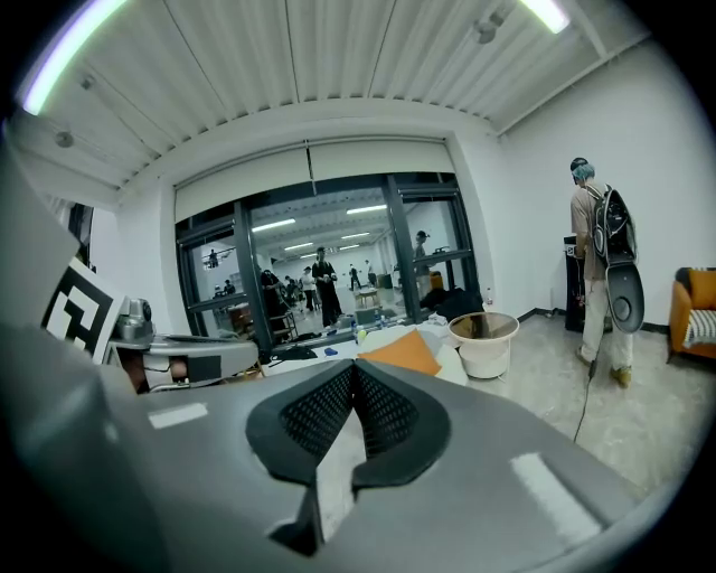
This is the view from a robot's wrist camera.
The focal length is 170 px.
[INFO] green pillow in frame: No
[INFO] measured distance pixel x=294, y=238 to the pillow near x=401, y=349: 5.7 m
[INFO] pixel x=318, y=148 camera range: 1.5 m
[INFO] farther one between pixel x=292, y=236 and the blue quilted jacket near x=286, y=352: No blue quilted jacket in this image
